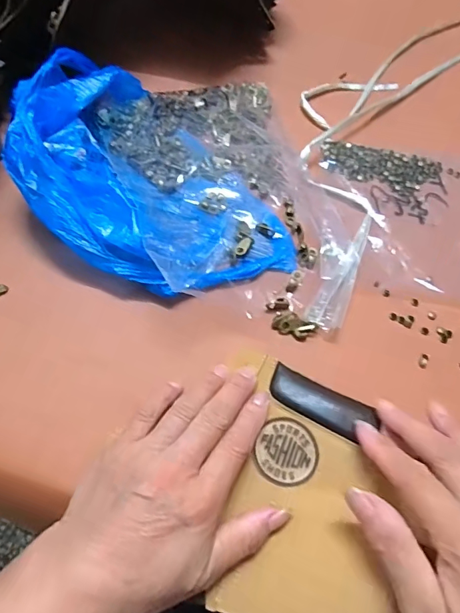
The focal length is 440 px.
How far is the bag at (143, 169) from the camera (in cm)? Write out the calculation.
Edges: (50, 56), (289, 273)
True size ≈ 25.0 cm
Size in the image = √((289 - 50)² + (273 - 56)²) = 323 px
Distance = focal length · true size / size in the image = 440 · 25.0 / 323 = 34.1 cm
